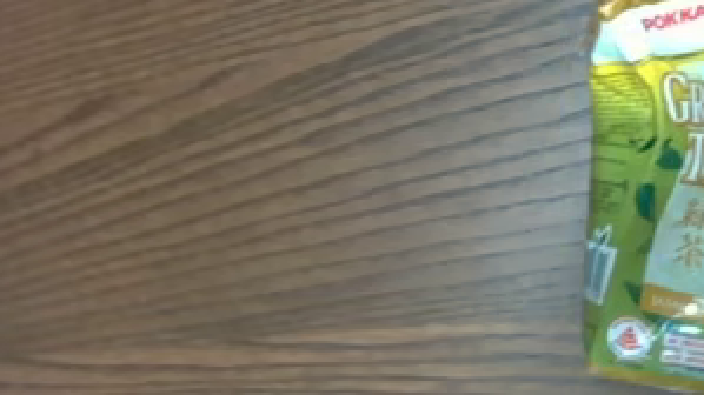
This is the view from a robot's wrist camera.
The scene depth at the surface at 672,95 is 22.9 cm.
Measured from the camera, the farther of the surface at 700,69 and the surface at 5,10 is the surface at 5,10.
Relative to the surface at 691,1, the surface at 17,304 is further back by 19.8 cm.
The surface at 585,382 is at a depth of 28.5 cm.
From where the picture was taken, the surface at 634,29 is about 22.2 cm away.
